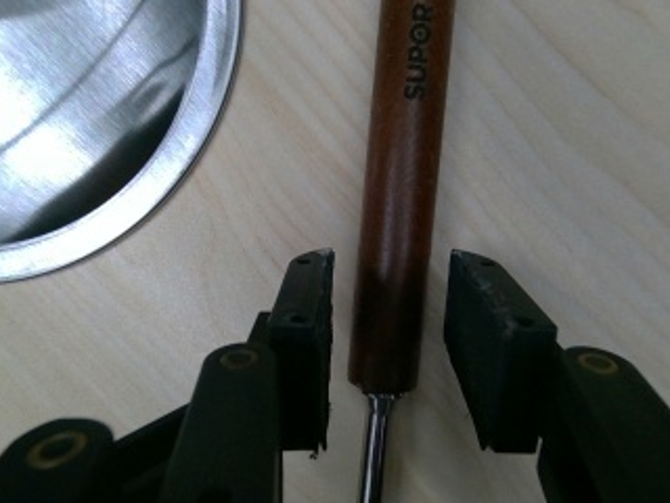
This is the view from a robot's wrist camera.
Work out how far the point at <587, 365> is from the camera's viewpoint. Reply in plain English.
The image puts the point at <587, 365> at a depth of 6.4 cm.
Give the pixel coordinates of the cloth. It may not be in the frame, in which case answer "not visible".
not visible
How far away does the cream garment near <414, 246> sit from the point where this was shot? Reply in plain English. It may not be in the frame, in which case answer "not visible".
not visible
